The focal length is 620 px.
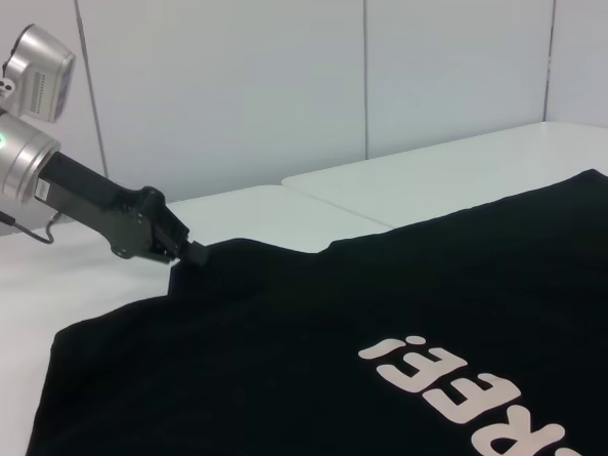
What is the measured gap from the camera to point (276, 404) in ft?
1.208

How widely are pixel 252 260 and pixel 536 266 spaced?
0.252 m

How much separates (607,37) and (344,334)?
830mm

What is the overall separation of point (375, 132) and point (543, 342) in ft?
1.968

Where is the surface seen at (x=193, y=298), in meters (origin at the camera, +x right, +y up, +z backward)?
(-0.087, -0.056, -0.491)

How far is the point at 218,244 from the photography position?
2.046 ft

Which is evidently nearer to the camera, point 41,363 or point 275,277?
point 41,363

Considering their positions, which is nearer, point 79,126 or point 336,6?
point 79,126

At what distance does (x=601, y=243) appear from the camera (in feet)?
1.888

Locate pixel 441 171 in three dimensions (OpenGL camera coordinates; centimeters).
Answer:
(19.2, 7.9, -86.4)

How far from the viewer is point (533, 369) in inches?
15.29

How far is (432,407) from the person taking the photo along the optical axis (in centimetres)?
35.7

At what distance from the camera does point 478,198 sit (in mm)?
739

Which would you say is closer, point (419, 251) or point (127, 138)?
point (419, 251)

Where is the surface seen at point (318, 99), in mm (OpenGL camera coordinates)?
(22, 187, -906)

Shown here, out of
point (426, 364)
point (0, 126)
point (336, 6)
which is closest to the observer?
point (426, 364)

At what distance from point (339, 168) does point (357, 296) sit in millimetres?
448

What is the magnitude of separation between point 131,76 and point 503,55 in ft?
2.043

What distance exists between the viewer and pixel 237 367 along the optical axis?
1.334 feet

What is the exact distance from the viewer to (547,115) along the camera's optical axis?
1136mm

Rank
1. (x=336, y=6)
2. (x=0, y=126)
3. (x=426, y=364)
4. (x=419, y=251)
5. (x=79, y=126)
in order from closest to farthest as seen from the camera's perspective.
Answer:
(x=426, y=364) < (x=0, y=126) < (x=419, y=251) < (x=79, y=126) < (x=336, y=6)

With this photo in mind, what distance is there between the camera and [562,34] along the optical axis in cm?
107.2

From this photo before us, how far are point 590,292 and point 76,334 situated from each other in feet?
1.276
